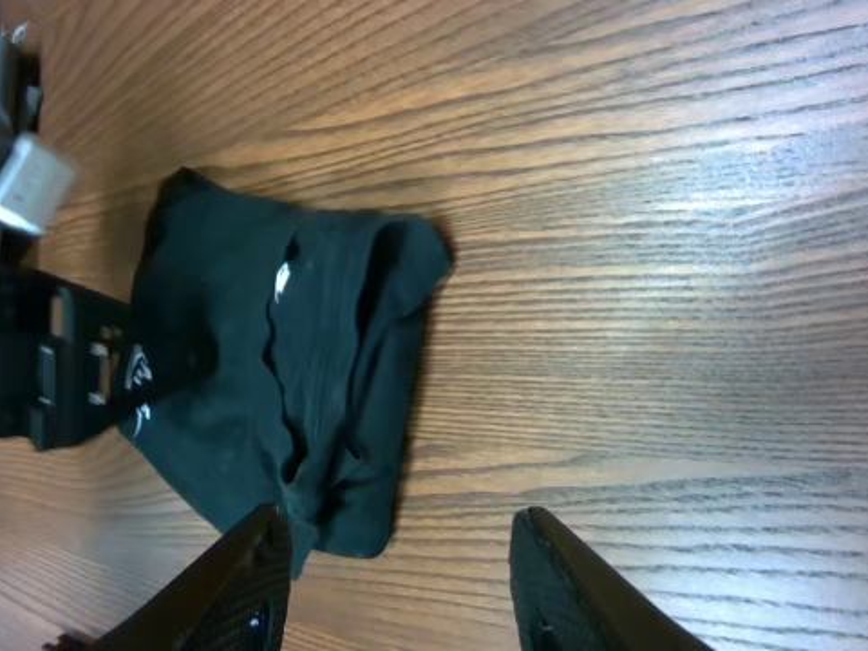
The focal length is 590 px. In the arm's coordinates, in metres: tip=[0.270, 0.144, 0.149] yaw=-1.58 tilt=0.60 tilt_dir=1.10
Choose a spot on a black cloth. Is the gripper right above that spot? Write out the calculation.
Black cloth: pixel (284, 288)
Spot straight below the gripper: (613, 353)
Error right in the picture ≈ -0.137 m
Error up in the picture ≈ 0.020 m
Picture right, in the arm's axes = (cos(yaw), sin(yaw)) = (cos(-1.58), sin(-1.58)) = (-0.009, -1.000)
Picture up, in the arm's axes = (-sin(yaw), cos(yaw)) = (1.000, -0.009)
Move = error right × picture right + error up × picture up = -0.137 × (-0.009, -1.000) + 0.020 × (1.000, -0.009) = (0.021, 0.137) m
Goal = tip + move = (0.270, 0.144) + (0.021, 0.137) = (0.291, 0.281) m
Length of the move = √(0.021² + 0.137²) = 0.139 m
Lined up (within 0.02 m)? 0.139 ≥ 0.02, so no
